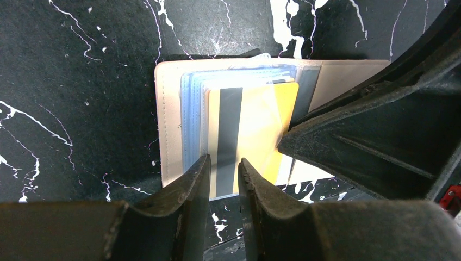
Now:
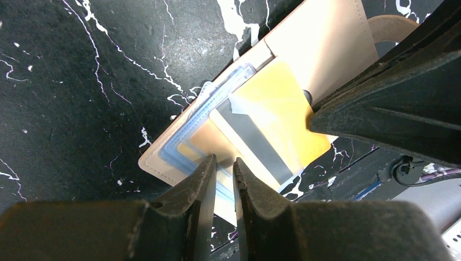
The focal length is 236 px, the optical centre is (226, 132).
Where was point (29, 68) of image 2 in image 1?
[103, 49]
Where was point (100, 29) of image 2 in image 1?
[168, 24]
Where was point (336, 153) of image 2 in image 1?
hidden
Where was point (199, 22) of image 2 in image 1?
[253, 29]
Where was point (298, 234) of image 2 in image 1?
on the gripper
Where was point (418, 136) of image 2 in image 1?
moved
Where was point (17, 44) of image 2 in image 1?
[98, 28]
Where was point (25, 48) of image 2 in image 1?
[104, 32]
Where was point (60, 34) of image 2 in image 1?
[134, 23]
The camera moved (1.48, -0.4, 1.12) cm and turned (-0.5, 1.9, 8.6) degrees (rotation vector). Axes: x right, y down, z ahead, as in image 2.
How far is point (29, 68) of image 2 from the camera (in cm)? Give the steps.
Match in image 1: (103, 49)
Lens distortion: small
With the camera's turn undone = (103, 49) rotated by (0.5, -1.9, -8.6) degrees = (81, 65)
Shift in x = 81 − 29 = 52 px
Pixels from centre = 81 − 226 = -145 px
Depth = (focal length × move right − pixels from centre × move ahead) ÷ shift = (236 × 1.48 − (-145) × 1.12) ÷ 52 = (349.28 − (-162.4)) ÷ 52 = 511.68 ÷ 52 = 9.8 cm
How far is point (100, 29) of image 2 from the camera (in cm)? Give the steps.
Match in image 1: (168, 24)
Lens distortion: small
With the camera's turn undone = (168, 24) rotated by (0.5, -1.9, -8.6) degrees = (143, 31)
Shift in x = 143 − 100 = 43 px
Pixels from centre = 143 − 226 = -83 px
Depth = (focal length × move right − pixels from centre × move ahead) ÷ shift = (236 × 1.48 − (-83) × 1.12) ÷ 43 = (349.28 − (-92.96)) ÷ 43 = 442.24 ÷ 43 = 10.3 cm
